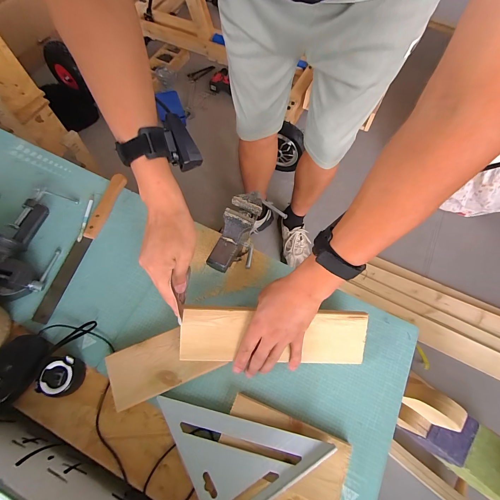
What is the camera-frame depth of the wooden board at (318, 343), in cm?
42.2
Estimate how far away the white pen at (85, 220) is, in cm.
53.8
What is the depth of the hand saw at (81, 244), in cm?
51.2
